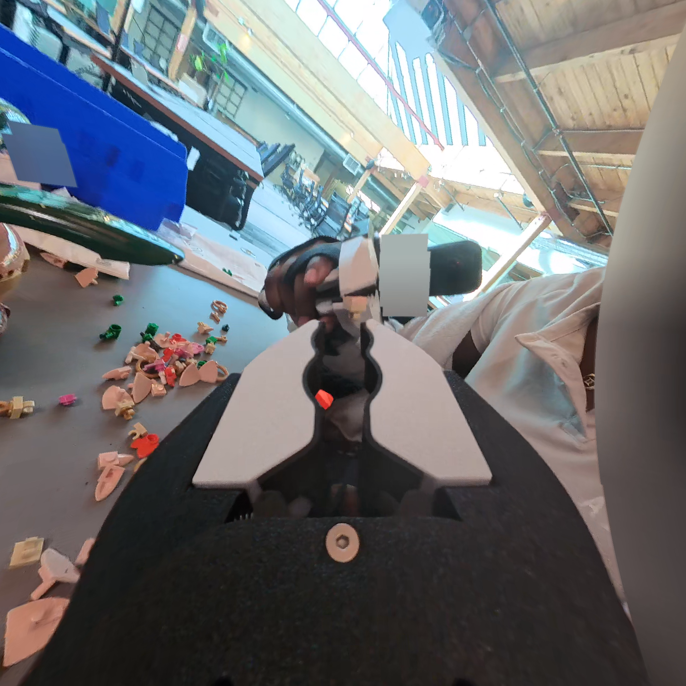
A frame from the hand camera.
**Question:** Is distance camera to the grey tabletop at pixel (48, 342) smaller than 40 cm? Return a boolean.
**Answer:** true

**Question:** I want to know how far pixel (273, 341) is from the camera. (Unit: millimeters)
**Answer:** Close to 372 mm.

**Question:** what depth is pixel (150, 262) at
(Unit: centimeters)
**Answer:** The depth is 14.4 cm.

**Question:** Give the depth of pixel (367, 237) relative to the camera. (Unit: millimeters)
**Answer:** I'd estimate 174 mm.

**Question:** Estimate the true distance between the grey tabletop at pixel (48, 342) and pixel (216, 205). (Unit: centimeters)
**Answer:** Roughly 198.7 cm.

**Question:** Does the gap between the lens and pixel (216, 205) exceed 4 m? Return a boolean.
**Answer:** false

